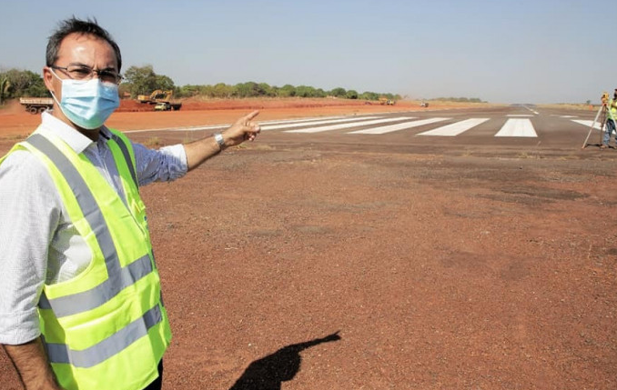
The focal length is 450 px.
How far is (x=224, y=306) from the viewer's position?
12.4 feet

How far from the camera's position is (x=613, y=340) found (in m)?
3.33

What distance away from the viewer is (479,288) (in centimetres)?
414

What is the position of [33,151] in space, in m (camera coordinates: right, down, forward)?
(-0.79, -0.13, 1.26)

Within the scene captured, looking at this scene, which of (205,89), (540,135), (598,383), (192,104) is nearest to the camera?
(598,383)

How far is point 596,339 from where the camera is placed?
3335mm

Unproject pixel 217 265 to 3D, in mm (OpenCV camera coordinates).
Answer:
(-943, 727, 4651)

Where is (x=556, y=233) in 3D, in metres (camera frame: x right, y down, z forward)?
(3.11, 0.48, 5.75)

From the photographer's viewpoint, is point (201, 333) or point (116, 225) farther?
point (201, 333)

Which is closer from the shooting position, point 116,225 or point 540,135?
point 116,225

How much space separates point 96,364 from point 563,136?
852 inches

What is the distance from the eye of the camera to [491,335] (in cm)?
338

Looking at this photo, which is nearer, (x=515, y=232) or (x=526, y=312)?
(x=526, y=312)

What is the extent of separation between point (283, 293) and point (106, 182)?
278 centimetres

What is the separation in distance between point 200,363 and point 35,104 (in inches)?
1540

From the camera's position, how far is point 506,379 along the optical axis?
2881mm

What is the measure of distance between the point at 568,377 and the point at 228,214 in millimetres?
4731

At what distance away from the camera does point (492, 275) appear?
14.5 feet

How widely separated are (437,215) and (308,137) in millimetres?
12719

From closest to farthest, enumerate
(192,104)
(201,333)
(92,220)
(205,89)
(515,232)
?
(92,220) < (201,333) < (515,232) < (192,104) < (205,89)

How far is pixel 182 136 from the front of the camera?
59.7ft

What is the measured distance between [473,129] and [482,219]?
18950 millimetres

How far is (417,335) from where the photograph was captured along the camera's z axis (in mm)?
3351
